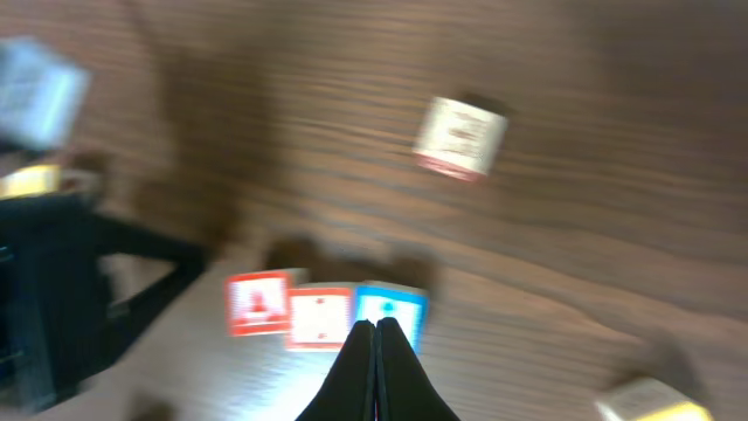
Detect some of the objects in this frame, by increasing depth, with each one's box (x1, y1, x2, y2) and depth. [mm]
blue block: [355, 283, 429, 352], 177 mm
white block: [414, 97, 507, 181], 182 mm

